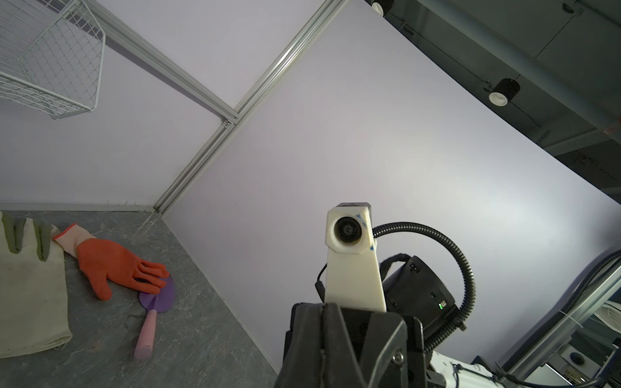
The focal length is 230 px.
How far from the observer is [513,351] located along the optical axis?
58.3cm

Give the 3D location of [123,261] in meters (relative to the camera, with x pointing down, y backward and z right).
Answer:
(0.138, -0.516, -0.411)

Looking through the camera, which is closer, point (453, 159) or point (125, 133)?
point (125, 133)

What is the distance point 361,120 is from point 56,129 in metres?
0.709

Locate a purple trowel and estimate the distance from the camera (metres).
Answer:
(154, 305), 0.507 metres

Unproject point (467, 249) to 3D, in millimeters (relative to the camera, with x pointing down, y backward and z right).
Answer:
(145, -624, 439)

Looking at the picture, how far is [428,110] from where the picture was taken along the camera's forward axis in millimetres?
671

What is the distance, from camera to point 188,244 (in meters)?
0.782

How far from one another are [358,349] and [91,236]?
63.6 cm

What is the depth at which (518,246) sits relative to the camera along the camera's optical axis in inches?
23.58

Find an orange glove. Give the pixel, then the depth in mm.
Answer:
(112, 263), 497 mm

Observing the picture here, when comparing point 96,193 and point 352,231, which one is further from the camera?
point 96,193

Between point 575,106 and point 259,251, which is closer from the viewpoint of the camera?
point 259,251

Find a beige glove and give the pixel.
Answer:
(24, 288)

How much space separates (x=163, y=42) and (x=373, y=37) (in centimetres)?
59.1

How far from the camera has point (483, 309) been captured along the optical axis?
0.606 m

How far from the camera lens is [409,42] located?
69.7 centimetres

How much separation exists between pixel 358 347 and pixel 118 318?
1.729 feet

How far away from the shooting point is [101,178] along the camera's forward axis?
1.935 ft

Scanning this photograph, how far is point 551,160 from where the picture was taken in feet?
1.958
